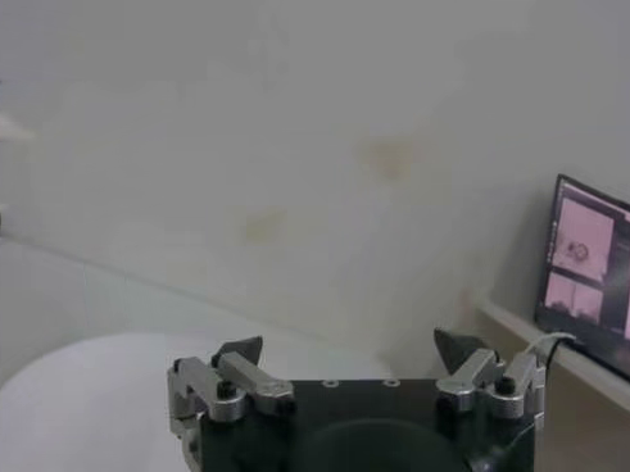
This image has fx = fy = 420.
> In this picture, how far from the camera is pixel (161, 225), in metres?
0.657
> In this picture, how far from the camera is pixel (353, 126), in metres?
0.674
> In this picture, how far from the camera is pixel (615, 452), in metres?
0.748
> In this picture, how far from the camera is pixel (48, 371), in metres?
0.343
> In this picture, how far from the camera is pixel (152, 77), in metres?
0.628
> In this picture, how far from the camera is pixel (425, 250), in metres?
0.722
